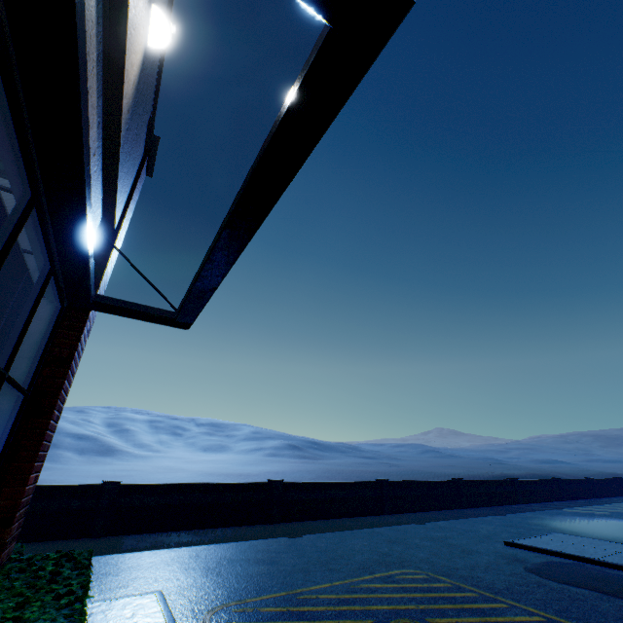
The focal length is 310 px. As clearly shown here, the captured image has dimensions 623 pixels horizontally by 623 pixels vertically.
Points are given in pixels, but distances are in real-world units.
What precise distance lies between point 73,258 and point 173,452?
5154 centimetres

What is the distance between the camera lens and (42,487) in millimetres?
9367

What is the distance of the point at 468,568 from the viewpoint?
24.8 feet

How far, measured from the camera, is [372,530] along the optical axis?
11609 mm

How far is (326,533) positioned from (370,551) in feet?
8.23

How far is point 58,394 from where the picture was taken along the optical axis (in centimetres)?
365

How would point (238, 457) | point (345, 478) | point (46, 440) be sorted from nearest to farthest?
point (46, 440) < point (345, 478) < point (238, 457)

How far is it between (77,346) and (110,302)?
2.16 ft

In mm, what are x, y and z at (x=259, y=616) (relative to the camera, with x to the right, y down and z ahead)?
(-827, 4849, 4949)

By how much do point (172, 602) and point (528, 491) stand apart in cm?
2496

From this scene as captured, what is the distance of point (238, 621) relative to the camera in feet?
15.7

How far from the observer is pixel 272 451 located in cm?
4875

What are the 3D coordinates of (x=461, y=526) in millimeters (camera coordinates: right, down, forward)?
(6160, 8791, 12758)

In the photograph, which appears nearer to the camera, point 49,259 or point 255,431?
point 49,259

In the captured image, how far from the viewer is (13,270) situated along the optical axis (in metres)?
2.96

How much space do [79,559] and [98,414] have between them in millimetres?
76688

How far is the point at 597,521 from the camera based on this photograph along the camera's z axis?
14.7 m

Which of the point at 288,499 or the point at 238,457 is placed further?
the point at 238,457

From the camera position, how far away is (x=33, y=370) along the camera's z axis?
3574 mm

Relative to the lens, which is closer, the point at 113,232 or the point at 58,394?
the point at 58,394

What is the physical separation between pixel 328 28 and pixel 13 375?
449cm

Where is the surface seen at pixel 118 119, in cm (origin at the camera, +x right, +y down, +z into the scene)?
(-189, -188, 304)

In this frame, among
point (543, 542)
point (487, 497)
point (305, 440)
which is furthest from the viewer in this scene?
point (305, 440)
